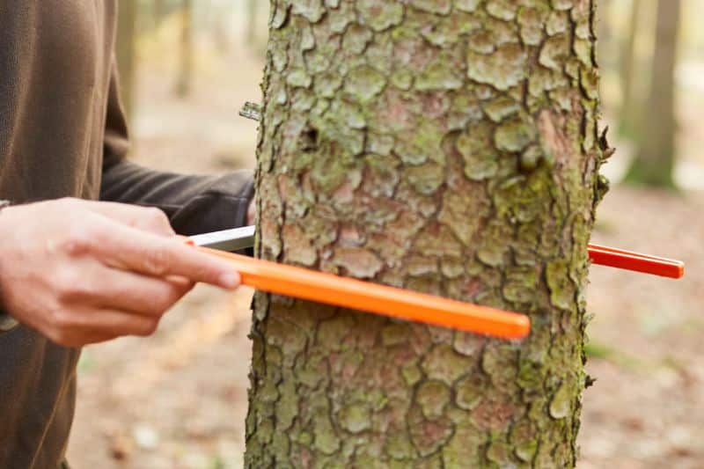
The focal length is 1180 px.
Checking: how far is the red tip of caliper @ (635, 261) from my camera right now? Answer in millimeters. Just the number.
831
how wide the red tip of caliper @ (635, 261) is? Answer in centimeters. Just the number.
1.3
